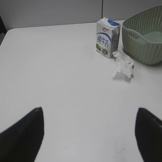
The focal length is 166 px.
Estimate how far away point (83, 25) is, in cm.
68.5
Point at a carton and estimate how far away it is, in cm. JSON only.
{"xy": [107, 38], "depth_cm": 49.5}
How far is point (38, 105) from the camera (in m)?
0.423
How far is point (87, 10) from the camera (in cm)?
66.0
